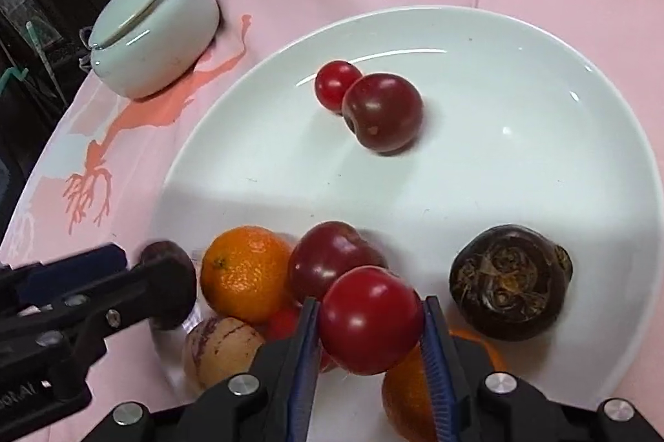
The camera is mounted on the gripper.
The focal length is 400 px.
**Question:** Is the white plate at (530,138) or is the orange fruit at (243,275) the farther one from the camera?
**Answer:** The white plate, by depth.

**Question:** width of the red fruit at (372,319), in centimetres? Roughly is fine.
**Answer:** That'd be about 3 centimetres.

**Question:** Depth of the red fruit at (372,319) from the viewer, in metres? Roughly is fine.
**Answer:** Its depth is about 0.10 metres.

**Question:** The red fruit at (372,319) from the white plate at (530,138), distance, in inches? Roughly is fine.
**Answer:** Estimated: 5 inches.

